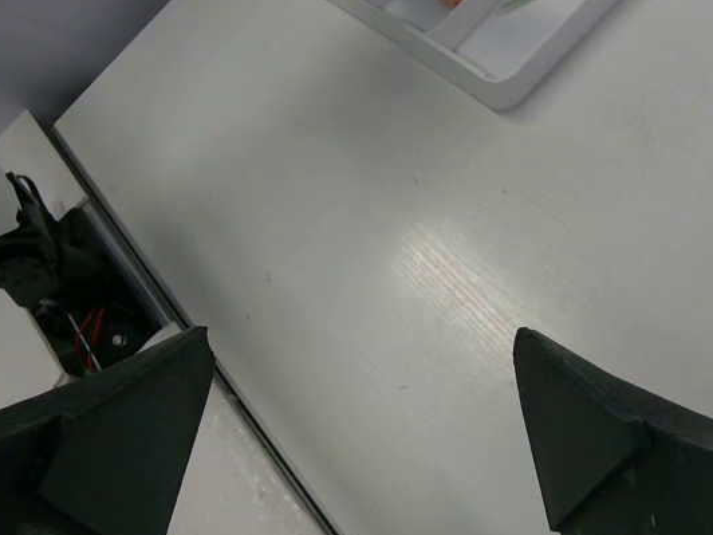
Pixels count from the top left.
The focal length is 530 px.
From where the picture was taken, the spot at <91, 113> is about 65 cm away.
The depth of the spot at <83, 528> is 9 cm.
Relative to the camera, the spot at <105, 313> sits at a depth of 53 cm.
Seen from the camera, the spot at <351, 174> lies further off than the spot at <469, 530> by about 12 cm.
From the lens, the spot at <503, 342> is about 39 cm away.
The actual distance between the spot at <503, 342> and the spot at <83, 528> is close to 34 cm.
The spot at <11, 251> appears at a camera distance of 43 cm.
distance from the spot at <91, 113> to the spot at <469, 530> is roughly 62 cm
